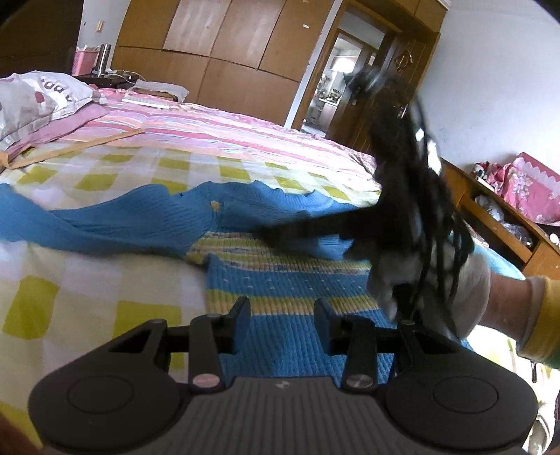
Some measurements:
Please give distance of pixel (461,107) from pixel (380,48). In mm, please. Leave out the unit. 1558
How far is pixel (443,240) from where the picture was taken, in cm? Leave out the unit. 15.5
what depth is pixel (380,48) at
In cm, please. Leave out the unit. 250.8
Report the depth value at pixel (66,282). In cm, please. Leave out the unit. 16.2
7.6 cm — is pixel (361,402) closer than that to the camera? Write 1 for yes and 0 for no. 1
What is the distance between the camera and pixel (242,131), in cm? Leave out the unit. 81.7
